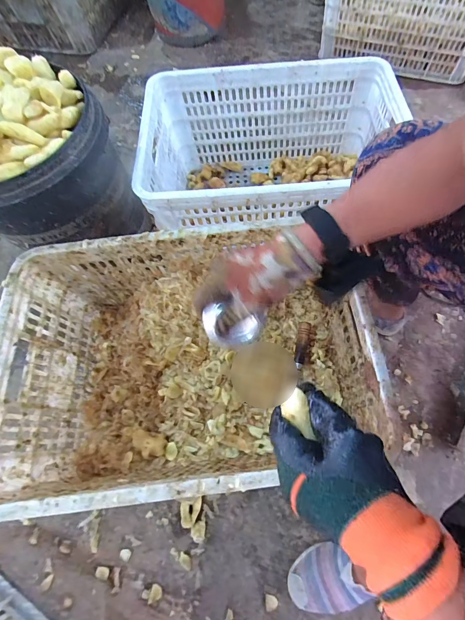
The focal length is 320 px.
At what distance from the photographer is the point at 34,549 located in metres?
0.668

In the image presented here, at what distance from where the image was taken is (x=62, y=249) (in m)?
0.532

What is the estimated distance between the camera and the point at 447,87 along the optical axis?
0.913 meters

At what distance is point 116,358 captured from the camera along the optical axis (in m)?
0.698

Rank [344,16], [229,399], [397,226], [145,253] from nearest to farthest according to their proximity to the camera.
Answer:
[397,226], [145,253], [229,399], [344,16]

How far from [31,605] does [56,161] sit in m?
0.725

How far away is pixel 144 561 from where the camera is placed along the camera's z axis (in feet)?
2.082

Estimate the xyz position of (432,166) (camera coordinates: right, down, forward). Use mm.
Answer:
(181, -130, 258)

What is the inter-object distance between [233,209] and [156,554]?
0.620m

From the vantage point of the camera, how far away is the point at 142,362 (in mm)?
666

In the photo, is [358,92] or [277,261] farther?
[358,92]

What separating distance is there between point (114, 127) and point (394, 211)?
3.274ft

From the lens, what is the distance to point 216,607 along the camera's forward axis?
0.601 meters

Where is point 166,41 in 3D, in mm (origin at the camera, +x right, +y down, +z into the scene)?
(-236, -978, 1082)

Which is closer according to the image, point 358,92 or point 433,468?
point 433,468

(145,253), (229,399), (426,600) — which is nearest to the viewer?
(426,600)

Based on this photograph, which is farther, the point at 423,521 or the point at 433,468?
the point at 433,468

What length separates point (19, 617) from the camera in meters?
0.623

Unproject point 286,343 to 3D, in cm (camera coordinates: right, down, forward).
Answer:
(11.7, 6.3, 66.9)

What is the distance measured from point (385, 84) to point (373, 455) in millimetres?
712

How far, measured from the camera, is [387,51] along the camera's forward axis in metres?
0.891

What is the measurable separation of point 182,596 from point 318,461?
0.547m

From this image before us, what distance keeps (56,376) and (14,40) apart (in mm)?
1286
